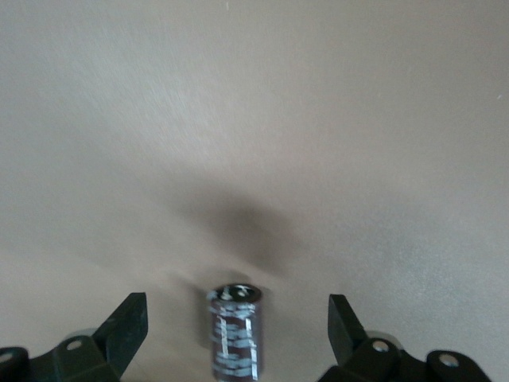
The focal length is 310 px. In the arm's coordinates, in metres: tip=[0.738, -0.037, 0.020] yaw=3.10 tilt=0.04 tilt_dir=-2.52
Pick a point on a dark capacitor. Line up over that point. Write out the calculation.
Dark capacitor: at (235, 330)
Where the gripper would land: (237, 311)
Gap right in the image ≈ -0.002 m
Gap up in the image ≈ -0.009 m
Image right, in the arm's axes = (cos(yaw), sin(yaw)) = (cos(3.10), sin(3.10)) = (-0.999, 0.042)
Image up, in the arm's axes = (-sin(yaw), cos(yaw)) = (-0.042, -0.999)
Move = gap right · image right + gap up · image up = -0.002 · (-0.999, 0.042) + (-0.009) · (-0.042, -0.999) = (0.002, 0.009) m
Goal = tip + move = (0.738, -0.037) + (0.002, 0.009) = (0.740, -0.028) m
Distance to move = √(0.002² + 0.009²) = 0.009 m
Lined up to begin with (within 0.02 m)? 0.009 < 0.02, so yes
